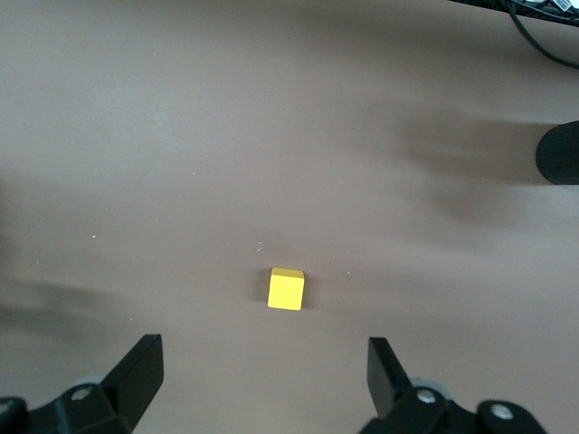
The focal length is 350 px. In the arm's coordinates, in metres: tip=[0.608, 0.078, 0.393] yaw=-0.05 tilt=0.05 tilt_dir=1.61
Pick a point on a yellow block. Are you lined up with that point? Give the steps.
Yellow block: pixel (286, 284)
Where the gripper would land: (283, 239)
Error right in the image ≈ 0.004 m
Error up in the image ≈ -0.060 m
Image right, in the arm's axes = (cos(yaw), sin(yaw)) = (cos(-0.05), sin(-0.05)) = (0.999, -0.050)
Image up, in the arm's axes = (-sin(yaw), cos(yaw)) = (0.050, 0.999)
Move = error right · image right + error up · image up = 0.004 · (0.999, -0.050) + (-0.060) · (0.050, 0.999) = (0.001, -0.060) m
Target = tip + move = (0.608, 0.078) + (0.001, -0.060) = (0.609, 0.018) m
Distance to move = √(0.001² + (-0.060)²) = 0.060 m
Lined up (within 0.02 m)? 0.060 ≥ 0.02, so no
